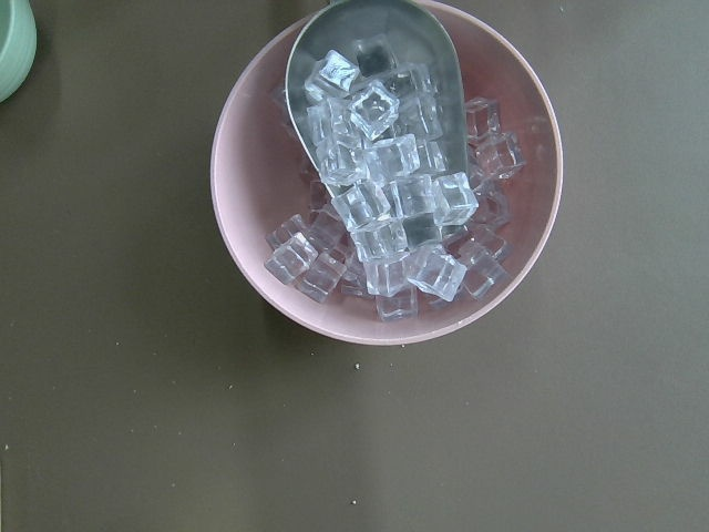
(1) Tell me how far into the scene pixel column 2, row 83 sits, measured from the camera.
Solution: 37.7 centimeters
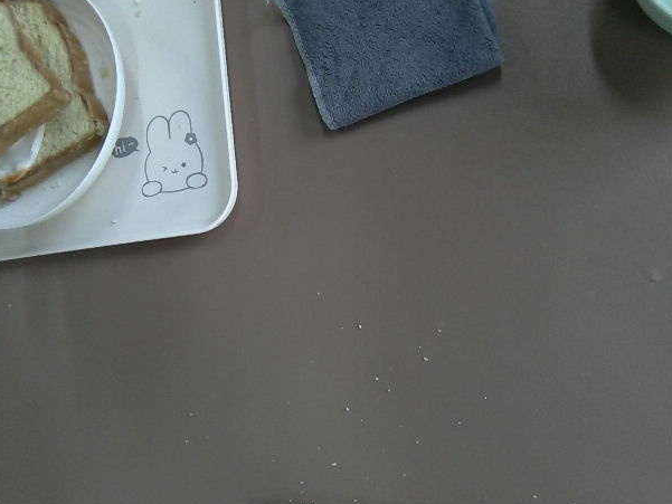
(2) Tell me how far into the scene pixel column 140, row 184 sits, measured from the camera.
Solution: 41.4 centimeters
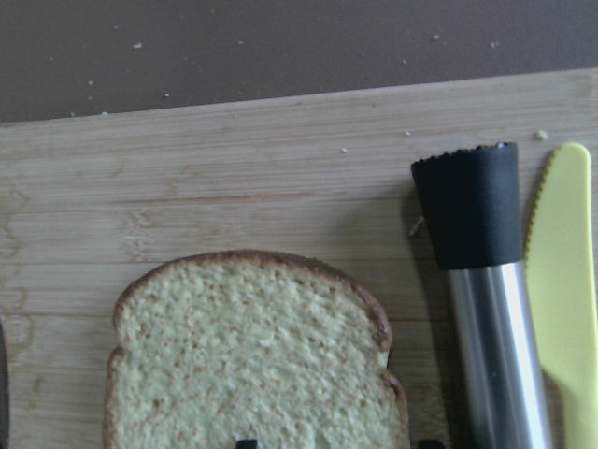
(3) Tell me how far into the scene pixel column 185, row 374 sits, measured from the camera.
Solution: 15.4 centimeters
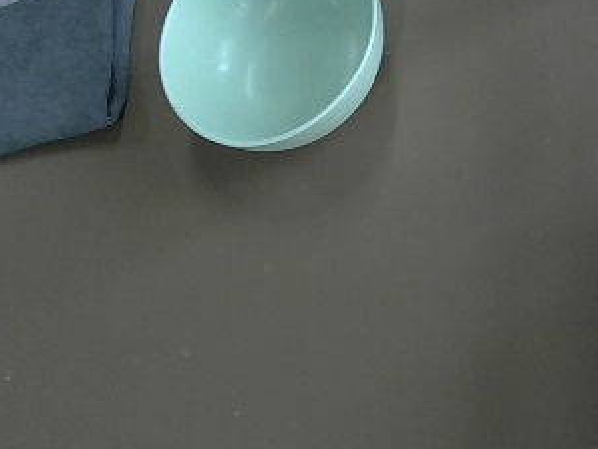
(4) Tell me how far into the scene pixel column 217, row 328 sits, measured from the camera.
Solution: 53.2 centimeters
